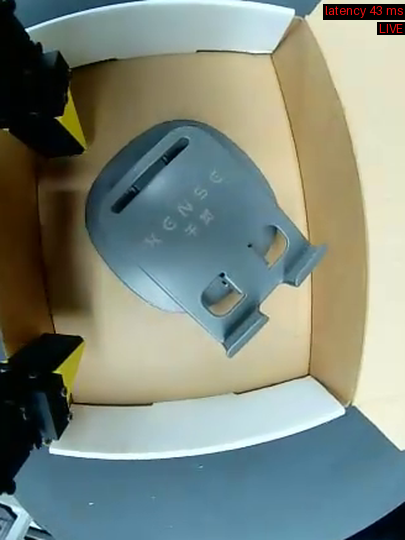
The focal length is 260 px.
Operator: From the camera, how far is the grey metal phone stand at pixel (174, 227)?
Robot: about 9.6 cm
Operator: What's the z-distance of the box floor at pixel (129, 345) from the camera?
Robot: about 11.8 cm
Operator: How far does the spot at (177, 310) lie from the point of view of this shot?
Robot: about 11.6 cm
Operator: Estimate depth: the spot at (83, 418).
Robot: about 10.3 cm
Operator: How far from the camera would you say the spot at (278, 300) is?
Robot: about 12.5 cm
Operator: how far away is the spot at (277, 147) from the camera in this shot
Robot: about 11.5 cm
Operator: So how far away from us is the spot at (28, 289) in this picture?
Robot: about 9.6 cm
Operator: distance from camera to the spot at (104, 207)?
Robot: about 9.4 cm
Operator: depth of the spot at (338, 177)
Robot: about 9.6 cm
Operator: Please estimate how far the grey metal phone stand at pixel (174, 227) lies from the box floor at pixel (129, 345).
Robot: about 6.2 cm
